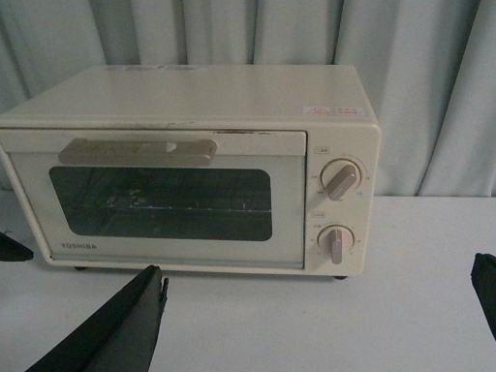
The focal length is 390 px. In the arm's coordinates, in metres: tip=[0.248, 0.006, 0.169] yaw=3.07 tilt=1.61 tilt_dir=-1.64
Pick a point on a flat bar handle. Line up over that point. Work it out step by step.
Flat bar handle: pixel (138, 149)
Spot straight below the gripper: below the picture
Error right in the picture ≈ -0.124 m
Error up in the picture ≈ 0.226 m
Picture right, in the arm's axes = (cos(yaw), sin(yaw)) = (cos(3.07), sin(3.07)) = (-0.997, 0.072)
Picture up, in the arm's axes = (-sin(yaw), cos(yaw)) = (-0.072, -0.997)
Move = error right × picture right + error up × picture up = -0.124 × (-0.997, 0.072) + 0.226 × (-0.072, -0.997) = (0.107, -0.234) m
New position = tip + move = (0.248, 0.006) + (0.107, -0.234) = (0.355, -0.228) m
Length of the move = √(0.107² + (-0.234)²) = 0.257 m
Lined up before moving (within 0.02 m)? 0.257 ≥ 0.02, so no
